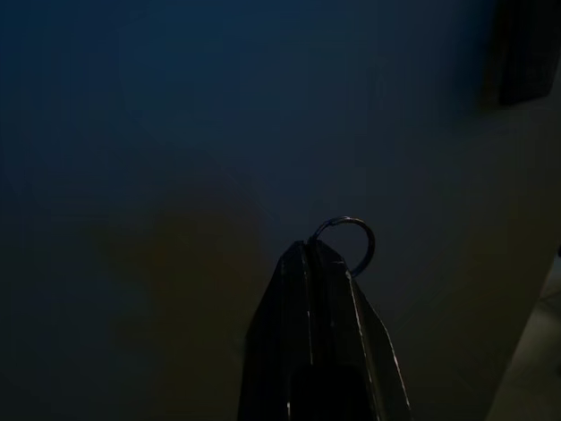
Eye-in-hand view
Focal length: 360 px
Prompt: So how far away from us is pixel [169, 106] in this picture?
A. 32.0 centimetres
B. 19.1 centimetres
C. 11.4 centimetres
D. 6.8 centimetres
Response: B. 19.1 centimetres

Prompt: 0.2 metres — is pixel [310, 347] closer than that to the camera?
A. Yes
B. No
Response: A. Yes

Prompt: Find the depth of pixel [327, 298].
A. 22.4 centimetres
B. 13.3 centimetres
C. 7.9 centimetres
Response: C. 7.9 centimetres

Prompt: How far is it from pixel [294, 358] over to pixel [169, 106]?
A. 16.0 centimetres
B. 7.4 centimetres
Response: A. 16.0 centimetres

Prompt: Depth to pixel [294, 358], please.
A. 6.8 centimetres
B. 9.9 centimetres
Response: A. 6.8 centimetres

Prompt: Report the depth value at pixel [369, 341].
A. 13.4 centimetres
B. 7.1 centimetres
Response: B. 7.1 centimetres

